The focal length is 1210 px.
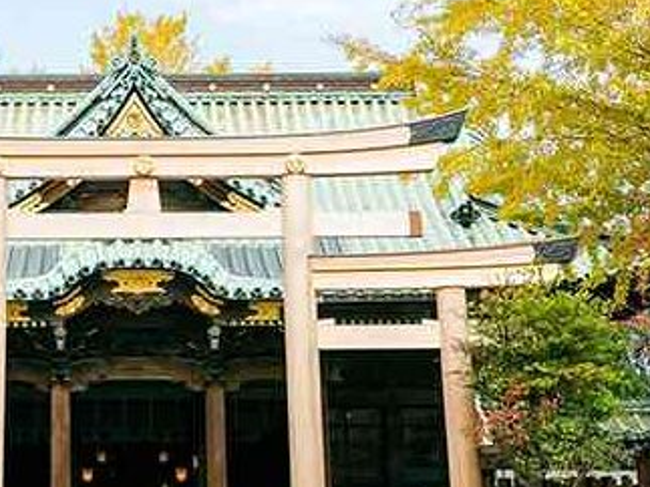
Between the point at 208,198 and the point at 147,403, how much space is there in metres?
3.92

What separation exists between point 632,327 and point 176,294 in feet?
23.7

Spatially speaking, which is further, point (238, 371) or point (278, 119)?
point (278, 119)

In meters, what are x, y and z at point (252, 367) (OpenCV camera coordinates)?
(-1.18, 2.00, 19.54)

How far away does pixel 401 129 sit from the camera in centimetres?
1523

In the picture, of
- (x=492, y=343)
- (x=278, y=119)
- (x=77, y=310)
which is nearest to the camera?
(x=492, y=343)

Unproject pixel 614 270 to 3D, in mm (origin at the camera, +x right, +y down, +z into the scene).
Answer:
(3526, 335, 15147)

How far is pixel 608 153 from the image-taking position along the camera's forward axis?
1438 centimetres

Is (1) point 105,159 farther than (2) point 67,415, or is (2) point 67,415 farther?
(2) point 67,415

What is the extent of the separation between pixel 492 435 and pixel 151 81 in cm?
956

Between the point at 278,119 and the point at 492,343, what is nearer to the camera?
the point at 492,343

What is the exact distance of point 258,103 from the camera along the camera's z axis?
86.6 feet

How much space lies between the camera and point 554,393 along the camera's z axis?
13.2 m

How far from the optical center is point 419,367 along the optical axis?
20.3m

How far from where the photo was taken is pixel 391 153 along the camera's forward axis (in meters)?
15.3

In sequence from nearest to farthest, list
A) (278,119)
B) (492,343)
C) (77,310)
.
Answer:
(492,343), (77,310), (278,119)

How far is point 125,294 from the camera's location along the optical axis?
17.9 meters

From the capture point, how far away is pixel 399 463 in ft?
66.4

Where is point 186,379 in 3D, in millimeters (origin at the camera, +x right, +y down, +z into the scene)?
(-2250, 2196, 19458)

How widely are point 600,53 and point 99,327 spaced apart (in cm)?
916

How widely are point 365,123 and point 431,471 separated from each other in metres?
8.28

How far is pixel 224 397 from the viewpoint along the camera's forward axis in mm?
19784

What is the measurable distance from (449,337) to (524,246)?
4.77ft
